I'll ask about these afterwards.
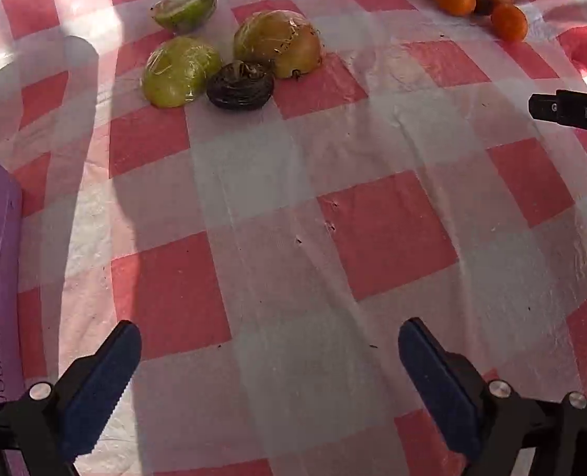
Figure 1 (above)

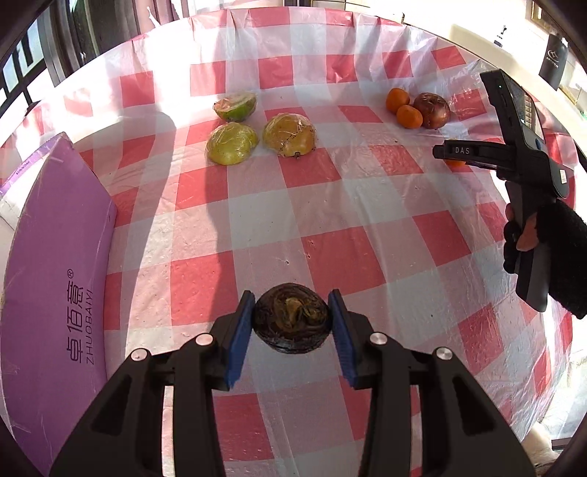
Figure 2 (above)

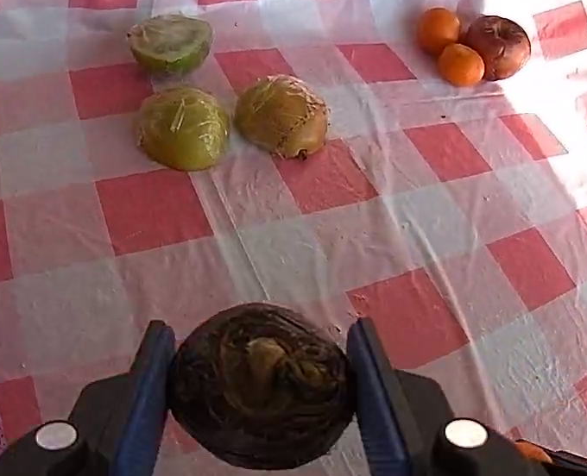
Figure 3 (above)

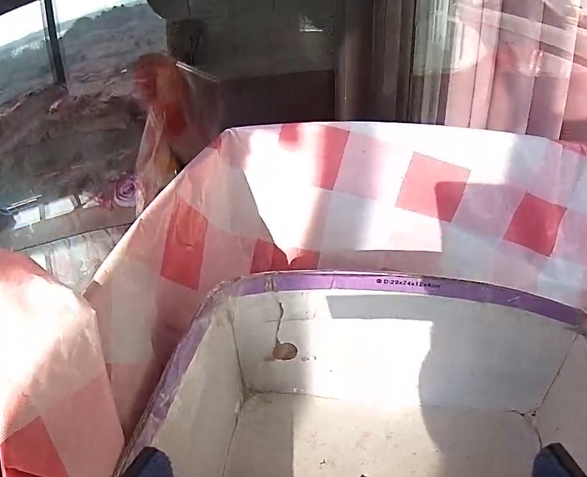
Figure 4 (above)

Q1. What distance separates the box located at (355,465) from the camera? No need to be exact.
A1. Somewhere near 282mm.

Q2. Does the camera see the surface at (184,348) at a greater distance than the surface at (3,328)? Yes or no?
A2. yes

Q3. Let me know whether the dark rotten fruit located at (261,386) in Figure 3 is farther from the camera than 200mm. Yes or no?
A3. no

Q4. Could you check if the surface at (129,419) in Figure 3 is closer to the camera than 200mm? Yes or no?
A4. yes

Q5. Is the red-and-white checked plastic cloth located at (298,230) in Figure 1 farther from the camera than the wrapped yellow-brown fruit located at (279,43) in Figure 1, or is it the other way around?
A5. The wrapped yellow-brown fruit is the more distant one.

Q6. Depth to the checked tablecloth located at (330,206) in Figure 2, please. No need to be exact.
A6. About 204mm.

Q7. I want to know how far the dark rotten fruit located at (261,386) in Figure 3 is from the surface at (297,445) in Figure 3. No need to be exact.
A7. That's roughly 15mm.

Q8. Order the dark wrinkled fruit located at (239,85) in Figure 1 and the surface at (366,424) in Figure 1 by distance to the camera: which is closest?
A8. the surface at (366,424) in Figure 1

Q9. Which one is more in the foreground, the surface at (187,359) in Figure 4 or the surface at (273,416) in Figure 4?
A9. The surface at (187,359) in Figure 4 is nearer the lens.

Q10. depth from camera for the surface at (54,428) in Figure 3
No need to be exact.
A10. Maybe 79mm.

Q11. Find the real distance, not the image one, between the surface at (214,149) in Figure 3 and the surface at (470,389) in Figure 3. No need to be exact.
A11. 208mm or so.

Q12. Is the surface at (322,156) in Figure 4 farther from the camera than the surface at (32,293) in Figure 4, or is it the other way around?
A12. The surface at (322,156) in Figure 4 sits farther back.

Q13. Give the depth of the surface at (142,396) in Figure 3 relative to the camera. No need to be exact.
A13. About 93mm.

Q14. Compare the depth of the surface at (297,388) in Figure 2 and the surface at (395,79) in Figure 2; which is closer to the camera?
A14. Should be the surface at (297,388) in Figure 2.

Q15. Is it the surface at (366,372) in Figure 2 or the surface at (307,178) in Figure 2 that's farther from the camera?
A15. That's the surface at (307,178) in Figure 2.

